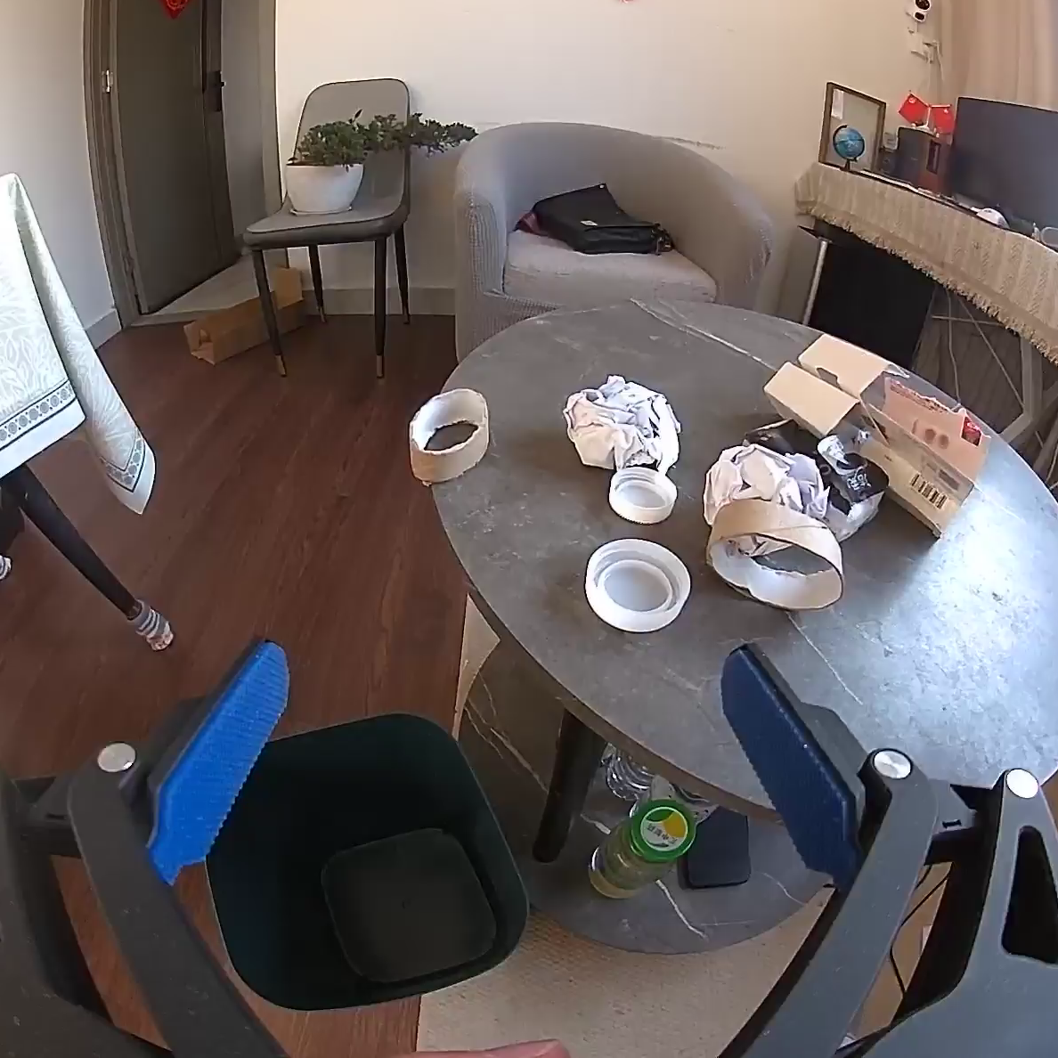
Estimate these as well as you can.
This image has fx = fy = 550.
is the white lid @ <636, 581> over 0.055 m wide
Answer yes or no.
No.
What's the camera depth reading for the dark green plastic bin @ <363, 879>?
0.504 m.
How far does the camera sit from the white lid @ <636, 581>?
0.210 m.
